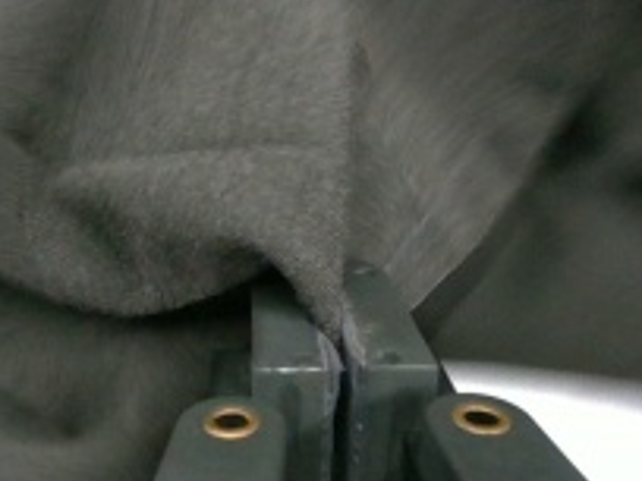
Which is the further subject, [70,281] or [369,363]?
[70,281]

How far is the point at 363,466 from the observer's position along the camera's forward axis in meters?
0.08

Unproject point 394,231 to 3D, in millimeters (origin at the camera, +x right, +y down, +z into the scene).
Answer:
(13, -2, 125)

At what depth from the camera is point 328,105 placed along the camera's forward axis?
0.335ft

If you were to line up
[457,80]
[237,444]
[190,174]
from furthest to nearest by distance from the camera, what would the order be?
[457,80]
[190,174]
[237,444]

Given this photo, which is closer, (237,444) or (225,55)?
(237,444)

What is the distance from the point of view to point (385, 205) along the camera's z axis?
0.12m

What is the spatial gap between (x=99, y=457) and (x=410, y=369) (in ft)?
0.19

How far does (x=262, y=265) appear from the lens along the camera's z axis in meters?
0.10

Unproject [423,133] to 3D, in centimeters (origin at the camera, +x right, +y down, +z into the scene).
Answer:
(1.9, -2.0, 13.0)

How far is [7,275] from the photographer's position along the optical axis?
10.8 centimetres

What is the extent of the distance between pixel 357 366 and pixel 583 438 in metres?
0.12

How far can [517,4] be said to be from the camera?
0.432 ft

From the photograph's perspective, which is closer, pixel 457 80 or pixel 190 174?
pixel 190 174

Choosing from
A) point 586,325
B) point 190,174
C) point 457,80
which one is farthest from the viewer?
point 586,325

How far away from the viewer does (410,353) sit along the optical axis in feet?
0.27

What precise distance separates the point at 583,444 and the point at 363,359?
4.64 inches

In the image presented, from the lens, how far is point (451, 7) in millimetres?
128

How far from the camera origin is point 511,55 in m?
0.13

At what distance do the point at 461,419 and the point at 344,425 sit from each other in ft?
0.06

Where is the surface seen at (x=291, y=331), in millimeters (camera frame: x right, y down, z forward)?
(-4, 12, 86)

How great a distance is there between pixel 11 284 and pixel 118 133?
0.03 m

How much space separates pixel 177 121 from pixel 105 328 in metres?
0.04
